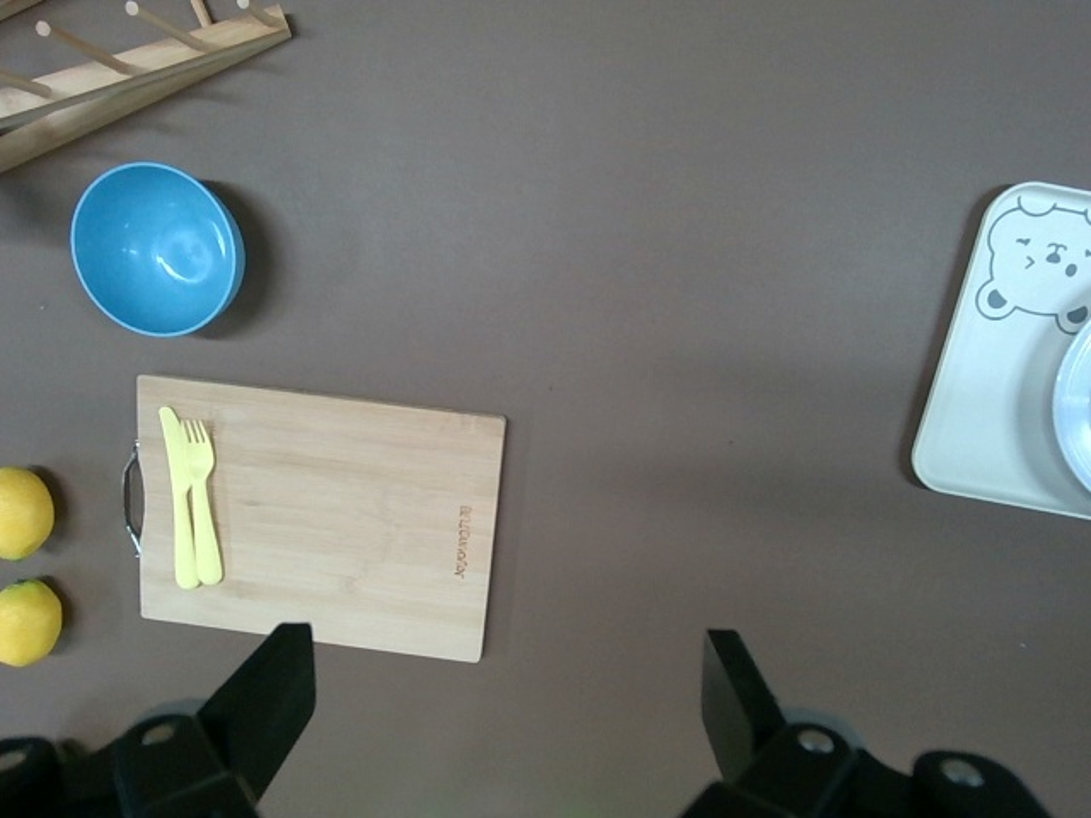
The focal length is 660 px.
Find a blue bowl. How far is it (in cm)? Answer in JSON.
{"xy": [157, 246], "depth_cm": 55.6}
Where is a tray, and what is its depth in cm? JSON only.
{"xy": [986, 442], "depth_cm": 57.6}
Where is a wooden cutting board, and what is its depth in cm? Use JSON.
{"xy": [353, 506], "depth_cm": 60.0}
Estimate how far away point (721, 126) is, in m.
0.54
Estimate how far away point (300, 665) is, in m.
0.14
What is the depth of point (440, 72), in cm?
53.8
